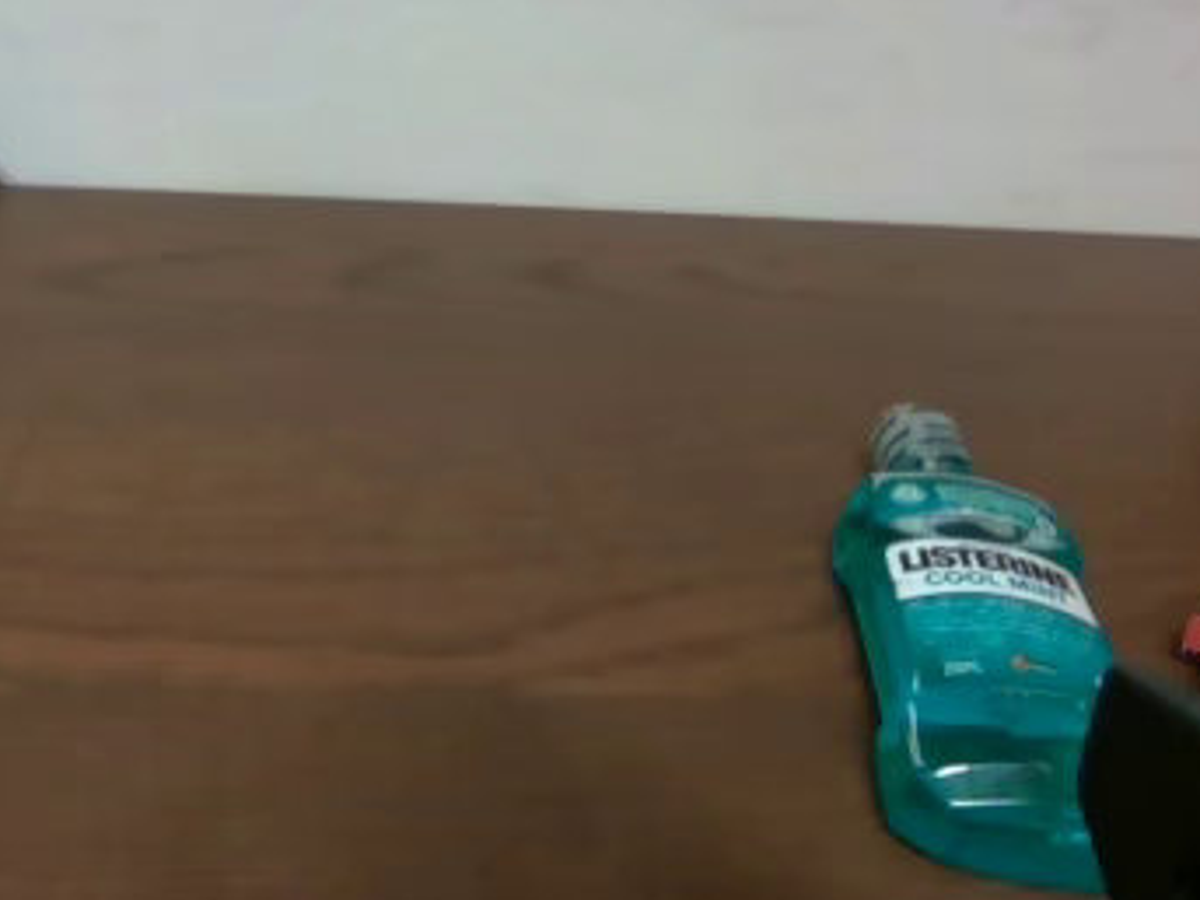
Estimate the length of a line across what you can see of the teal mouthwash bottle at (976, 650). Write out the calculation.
True size ≈ 6.4 cm
Edges: (873, 671), (1096, 627)
Apparent size = sqrt((1096 - 873)^2 + (671 - 627)^2) = 227 px
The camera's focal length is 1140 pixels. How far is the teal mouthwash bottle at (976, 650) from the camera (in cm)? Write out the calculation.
Distance from the camera = focal length * true size / apparent size = 1140 * 6.4 / 227 = 32.1 cm
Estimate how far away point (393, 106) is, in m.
0.60
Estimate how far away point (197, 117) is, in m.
0.59
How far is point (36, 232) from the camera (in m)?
0.55
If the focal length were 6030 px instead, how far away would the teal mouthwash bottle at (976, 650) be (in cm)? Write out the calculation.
Distance from the camera = focal length * true size / apparent size = 6030 * 6.4 / 227 = 170.0 cm
